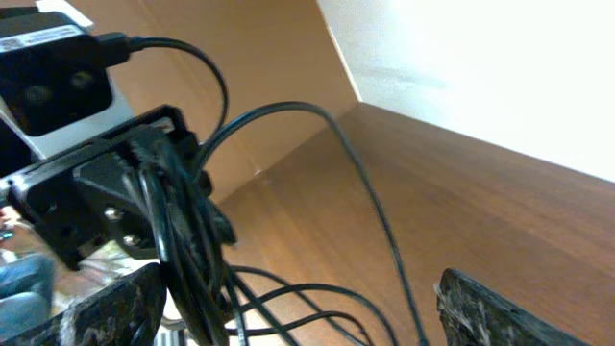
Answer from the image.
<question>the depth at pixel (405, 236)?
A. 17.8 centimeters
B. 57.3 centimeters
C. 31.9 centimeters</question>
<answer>B</answer>
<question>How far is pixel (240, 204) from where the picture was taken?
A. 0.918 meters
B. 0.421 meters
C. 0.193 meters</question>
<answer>A</answer>
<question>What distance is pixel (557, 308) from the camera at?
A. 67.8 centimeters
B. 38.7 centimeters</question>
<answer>B</answer>
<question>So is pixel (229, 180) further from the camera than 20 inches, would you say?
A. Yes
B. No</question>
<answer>A</answer>
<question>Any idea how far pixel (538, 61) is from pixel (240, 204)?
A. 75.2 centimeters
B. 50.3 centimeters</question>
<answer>A</answer>
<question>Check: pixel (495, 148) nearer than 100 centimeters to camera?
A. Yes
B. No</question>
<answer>A</answer>
